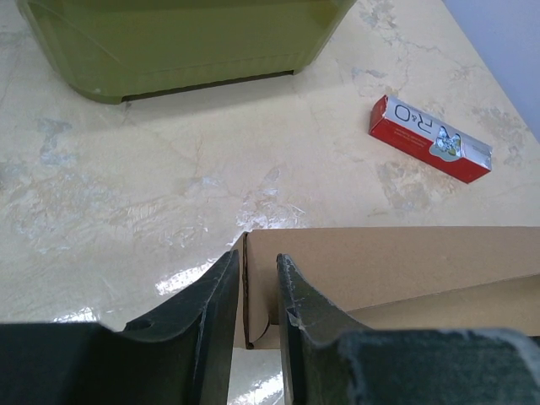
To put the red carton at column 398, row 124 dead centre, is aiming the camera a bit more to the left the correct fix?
no
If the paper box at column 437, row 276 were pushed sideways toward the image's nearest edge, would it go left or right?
right
